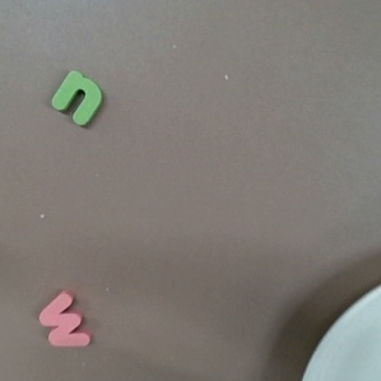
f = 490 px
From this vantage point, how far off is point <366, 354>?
0.307 meters
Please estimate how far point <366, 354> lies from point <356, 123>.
0.139 meters
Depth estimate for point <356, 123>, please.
0.296 meters
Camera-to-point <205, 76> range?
0.286 meters
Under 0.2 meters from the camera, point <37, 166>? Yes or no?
No
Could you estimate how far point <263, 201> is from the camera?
0.297 meters
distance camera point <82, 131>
0.284 meters
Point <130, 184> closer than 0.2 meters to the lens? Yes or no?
No
